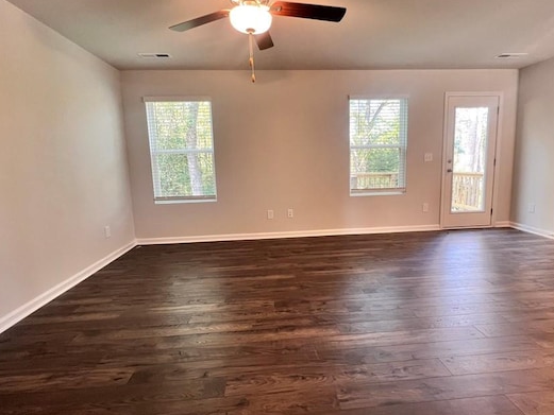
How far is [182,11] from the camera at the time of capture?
2.36 m

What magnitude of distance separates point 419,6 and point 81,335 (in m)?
3.62

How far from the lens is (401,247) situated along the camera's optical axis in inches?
143

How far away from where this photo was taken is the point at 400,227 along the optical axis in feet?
14.5

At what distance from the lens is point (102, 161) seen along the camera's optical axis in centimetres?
350

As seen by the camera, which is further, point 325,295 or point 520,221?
point 520,221

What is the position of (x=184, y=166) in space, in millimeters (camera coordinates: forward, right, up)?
(4217, -1338, 618)

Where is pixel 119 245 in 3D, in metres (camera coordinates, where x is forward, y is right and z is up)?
(3.87, -2.05, -0.49)

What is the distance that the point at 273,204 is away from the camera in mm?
4308

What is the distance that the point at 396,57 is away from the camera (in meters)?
3.52

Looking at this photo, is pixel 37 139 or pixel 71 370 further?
pixel 37 139

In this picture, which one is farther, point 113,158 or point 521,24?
point 113,158

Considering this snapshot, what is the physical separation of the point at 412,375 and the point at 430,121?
3.75 meters

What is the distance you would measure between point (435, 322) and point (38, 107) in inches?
144

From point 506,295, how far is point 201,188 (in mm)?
3748

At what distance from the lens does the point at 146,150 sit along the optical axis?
4122 mm

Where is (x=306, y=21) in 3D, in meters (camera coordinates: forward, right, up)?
(2.51, 0.27, 1.69)

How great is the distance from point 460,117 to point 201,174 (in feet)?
13.1

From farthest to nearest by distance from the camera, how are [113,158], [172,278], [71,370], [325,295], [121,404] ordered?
[113,158], [172,278], [325,295], [71,370], [121,404]

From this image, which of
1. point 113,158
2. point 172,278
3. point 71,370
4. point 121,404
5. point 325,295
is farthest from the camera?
point 113,158

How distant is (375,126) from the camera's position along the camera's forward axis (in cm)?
420

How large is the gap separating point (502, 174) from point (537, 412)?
4.07 meters

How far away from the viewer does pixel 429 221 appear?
14.5ft
